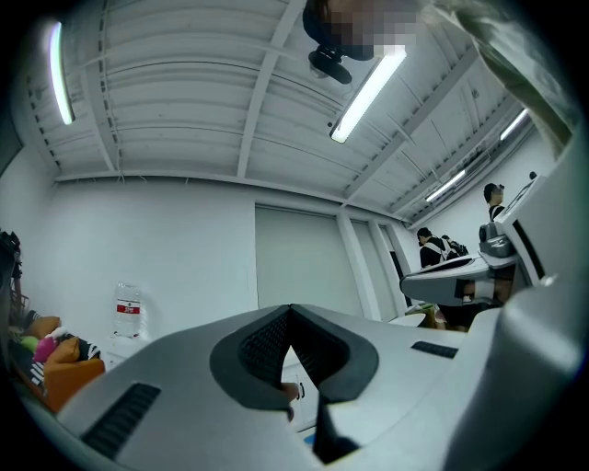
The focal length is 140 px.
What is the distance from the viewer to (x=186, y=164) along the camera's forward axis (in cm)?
149.9

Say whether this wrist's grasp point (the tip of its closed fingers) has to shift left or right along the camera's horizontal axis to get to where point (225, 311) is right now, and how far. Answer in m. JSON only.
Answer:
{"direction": "left", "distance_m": 0.635}

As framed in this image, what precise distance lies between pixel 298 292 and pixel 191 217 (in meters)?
1.557

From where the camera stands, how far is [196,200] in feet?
4.990

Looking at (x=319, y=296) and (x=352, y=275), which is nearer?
(x=319, y=296)

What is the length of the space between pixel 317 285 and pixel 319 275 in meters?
0.159

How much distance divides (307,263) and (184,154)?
224.3cm

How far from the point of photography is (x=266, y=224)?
1.949 m

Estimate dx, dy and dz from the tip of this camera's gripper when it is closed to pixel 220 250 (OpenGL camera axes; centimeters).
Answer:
(-78.1, -10.2, -126.5)

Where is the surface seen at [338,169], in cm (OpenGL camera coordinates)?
(73.8, 109.2, -209.4)

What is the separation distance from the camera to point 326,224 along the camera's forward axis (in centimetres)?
250.8

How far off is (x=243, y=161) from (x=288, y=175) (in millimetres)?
747

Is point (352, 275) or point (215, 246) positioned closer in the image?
point (215, 246)

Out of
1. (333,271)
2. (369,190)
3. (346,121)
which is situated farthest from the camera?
(369,190)

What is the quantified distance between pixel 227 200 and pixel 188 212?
1.721 ft

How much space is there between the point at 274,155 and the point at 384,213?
302.9cm

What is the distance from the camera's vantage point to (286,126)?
1.398 metres

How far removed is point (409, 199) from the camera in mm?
2841

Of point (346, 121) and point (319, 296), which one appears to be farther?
point (319, 296)

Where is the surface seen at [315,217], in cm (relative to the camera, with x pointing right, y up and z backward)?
(39.6, 33.5, -246.6)

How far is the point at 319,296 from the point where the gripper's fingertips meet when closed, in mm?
1801

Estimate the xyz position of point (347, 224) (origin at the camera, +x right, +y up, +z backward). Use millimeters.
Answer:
(1020, 211, -2508)

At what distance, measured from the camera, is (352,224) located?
291.3cm

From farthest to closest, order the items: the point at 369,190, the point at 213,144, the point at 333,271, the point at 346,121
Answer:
the point at 369,190 → the point at 333,271 → the point at 213,144 → the point at 346,121

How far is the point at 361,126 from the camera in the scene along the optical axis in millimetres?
1458

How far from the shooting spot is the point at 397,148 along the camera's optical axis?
157.4cm

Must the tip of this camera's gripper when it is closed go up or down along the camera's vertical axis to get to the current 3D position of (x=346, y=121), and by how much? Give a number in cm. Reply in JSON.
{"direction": "up", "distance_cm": 120.6}
